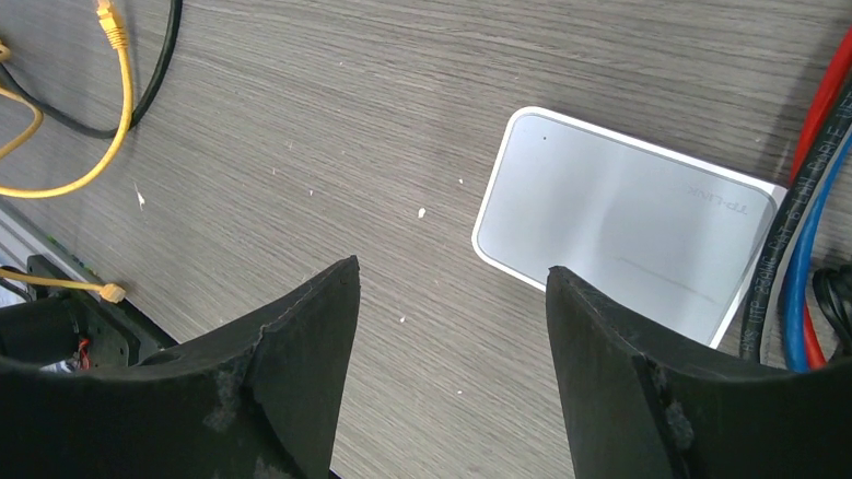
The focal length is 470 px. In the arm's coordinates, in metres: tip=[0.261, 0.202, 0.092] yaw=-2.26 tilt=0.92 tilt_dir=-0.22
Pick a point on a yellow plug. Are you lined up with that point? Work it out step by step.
Yellow plug: pixel (111, 19)
Going straight down, the gripper lands at: (519, 247)
Error right in the image ≈ -0.321 m
Error up in the image ≈ 0.142 m
Image right, in the arm's axes = (cos(yaw), sin(yaw)) = (cos(-2.26), sin(-2.26)) = (-0.636, -0.772)
Image up, in the arm's axes = (-sin(yaw), cos(yaw)) = (0.772, -0.636)
Move = error right × image right + error up × image up = -0.321 × (-0.636, -0.772) + 0.142 × (0.772, -0.636) = (0.314, 0.158) m
Target = tip + move = (0.261, 0.202) + (0.314, 0.158) = (0.575, 0.360) m
Distance to move = √(0.314² + 0.158²) = 0.352 m
Lined up (within 0.02 m)? 0.352 ≥ 0.02, so no
